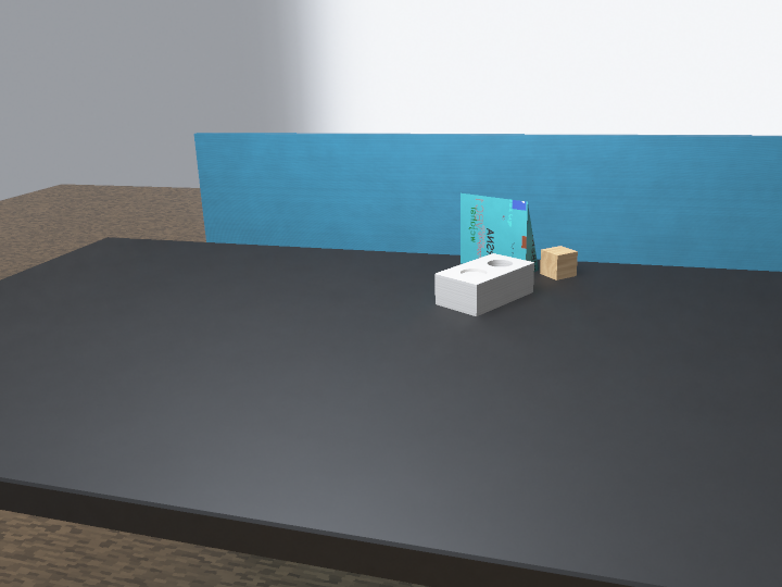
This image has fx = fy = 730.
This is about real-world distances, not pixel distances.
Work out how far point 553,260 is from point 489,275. 13.9 cm
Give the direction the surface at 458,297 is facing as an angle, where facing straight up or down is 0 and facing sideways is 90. 90 degrees
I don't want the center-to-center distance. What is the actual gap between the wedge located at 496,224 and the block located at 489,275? 4.4 cm
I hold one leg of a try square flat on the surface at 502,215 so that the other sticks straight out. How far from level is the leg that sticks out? 0 degrees
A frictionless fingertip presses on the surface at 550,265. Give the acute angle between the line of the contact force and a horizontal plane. 0 degrees
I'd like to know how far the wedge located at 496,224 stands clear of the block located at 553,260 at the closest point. 0.9 cm
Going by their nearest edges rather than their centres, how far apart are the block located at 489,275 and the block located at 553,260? 5.9 cm
